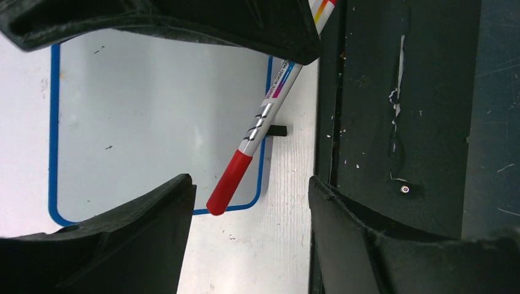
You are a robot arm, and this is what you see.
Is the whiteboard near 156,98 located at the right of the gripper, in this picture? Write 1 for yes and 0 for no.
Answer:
0
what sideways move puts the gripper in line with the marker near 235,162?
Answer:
8 mm left to line up with the marker near 235,162.
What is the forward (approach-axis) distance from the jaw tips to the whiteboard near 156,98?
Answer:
The whiteboard near 156,98: 117 mm.
